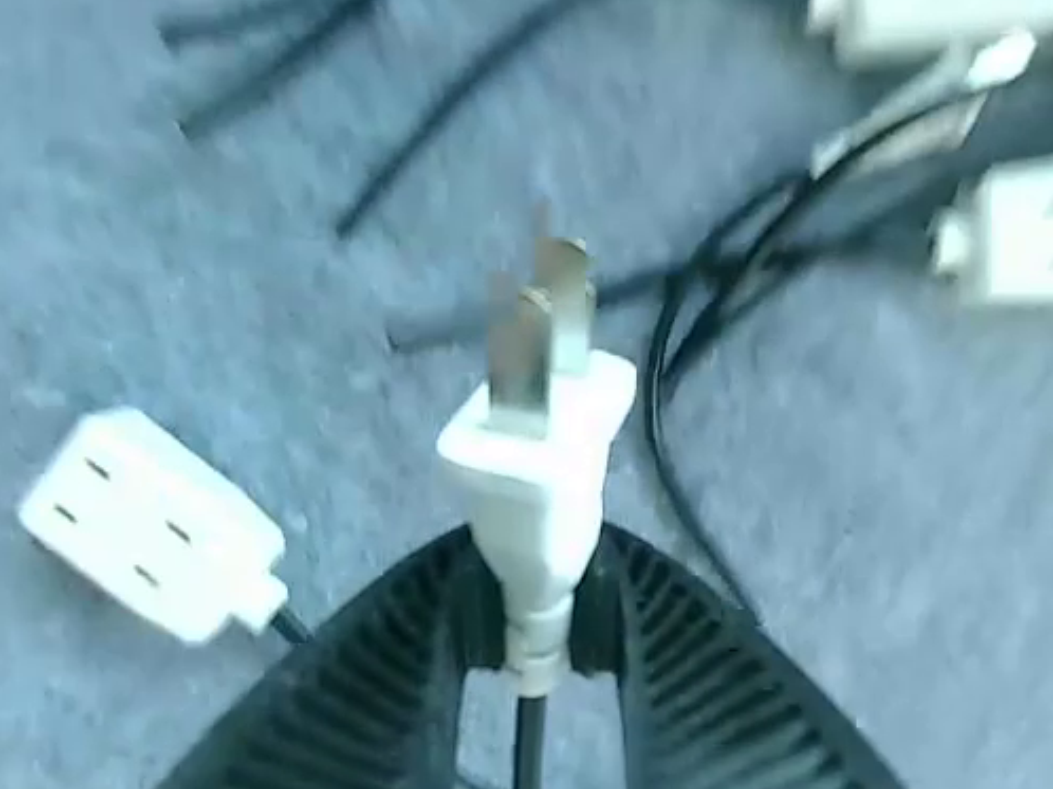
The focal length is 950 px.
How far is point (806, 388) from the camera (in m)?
0.23
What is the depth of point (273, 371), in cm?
22.5
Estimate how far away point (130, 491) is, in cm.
20.6
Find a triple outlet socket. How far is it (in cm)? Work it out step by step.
Pixel: (149, 527)
Opposite edges: (56, 452), (274, 616)
Apparent size = √((274 - 56)² + (616 - 452)²) = 273 px
Physical size ≈ 5.8 cm
Depth = focal length × physical size / apparent size = 950 × 5.8 / 273 = 20.2 cm
